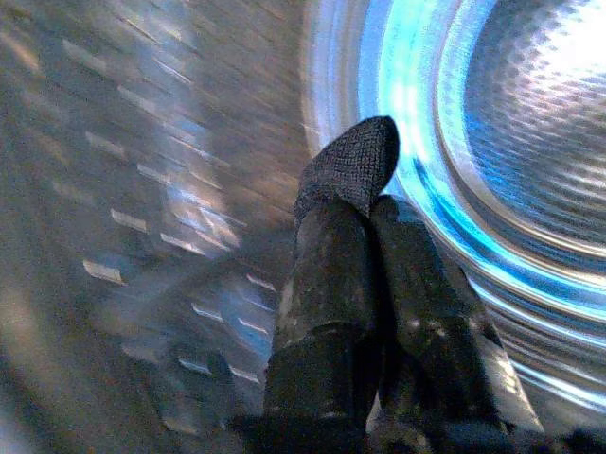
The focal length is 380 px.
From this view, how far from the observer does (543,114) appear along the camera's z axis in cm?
40.5

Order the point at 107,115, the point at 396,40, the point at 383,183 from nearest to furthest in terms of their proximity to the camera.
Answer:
the point at 383,183 < the point at 107,115 < the point at 396,40

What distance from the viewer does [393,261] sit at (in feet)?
0.23

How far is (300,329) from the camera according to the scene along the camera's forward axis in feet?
0.19

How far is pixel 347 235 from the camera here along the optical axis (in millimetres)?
69

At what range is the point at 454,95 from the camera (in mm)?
435

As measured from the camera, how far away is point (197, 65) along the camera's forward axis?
35.5 centimetres

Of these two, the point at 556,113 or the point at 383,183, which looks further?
the point at 556,113

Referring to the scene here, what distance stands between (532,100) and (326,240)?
1.422 feet

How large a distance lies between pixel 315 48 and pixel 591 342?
434 mm

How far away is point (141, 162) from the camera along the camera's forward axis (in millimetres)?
330

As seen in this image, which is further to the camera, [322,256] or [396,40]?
[396,40]

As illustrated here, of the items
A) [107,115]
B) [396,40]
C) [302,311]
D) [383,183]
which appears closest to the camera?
[302,311]

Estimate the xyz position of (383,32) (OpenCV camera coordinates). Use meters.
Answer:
(0.090, -0.212, 0.428)

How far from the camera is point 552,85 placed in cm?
39.2

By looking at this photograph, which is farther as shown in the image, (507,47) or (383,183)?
(507,47)

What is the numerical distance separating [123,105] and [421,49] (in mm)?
318

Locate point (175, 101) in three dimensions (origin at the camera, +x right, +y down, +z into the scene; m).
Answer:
(-0.116, -0.109, 0.348)

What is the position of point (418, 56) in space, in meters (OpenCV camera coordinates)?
(0.130, -0.187, 0.432)

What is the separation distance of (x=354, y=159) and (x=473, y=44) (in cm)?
41.4

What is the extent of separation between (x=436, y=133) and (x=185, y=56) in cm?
28.4

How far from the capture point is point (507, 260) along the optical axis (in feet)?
1.44

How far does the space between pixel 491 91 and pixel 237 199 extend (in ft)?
0.99
